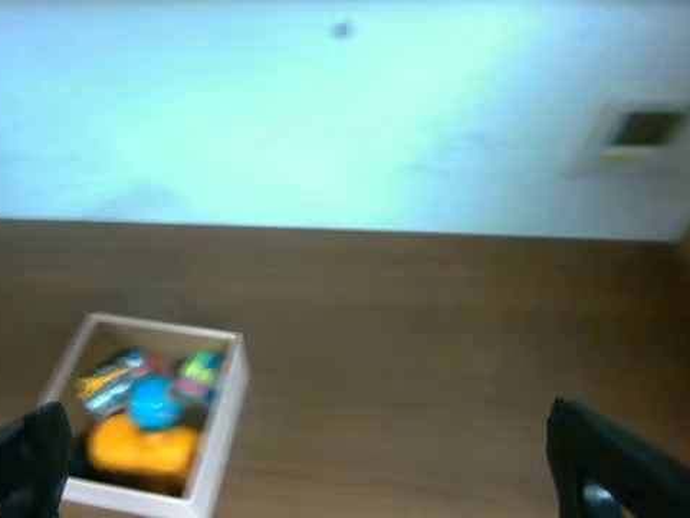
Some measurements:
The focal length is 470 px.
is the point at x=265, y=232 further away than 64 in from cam No.
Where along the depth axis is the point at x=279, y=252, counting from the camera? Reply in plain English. The point at x=279, y=252 has a depth from the camera of 74.8 cm.
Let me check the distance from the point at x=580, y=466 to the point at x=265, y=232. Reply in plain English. In the real scene, the point at x=580, y=466 and the point at x=265, y=232 are separated by 71.8 cm, point to point.
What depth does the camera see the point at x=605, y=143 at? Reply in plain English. Relative to the camera, the point at x=605, y=143 sits at a depth of 67.4 cm.
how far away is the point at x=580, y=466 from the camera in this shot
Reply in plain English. The point at x=580, y=466 has a depth from the camera of 8.6 cm.
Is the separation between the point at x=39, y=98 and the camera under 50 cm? No.
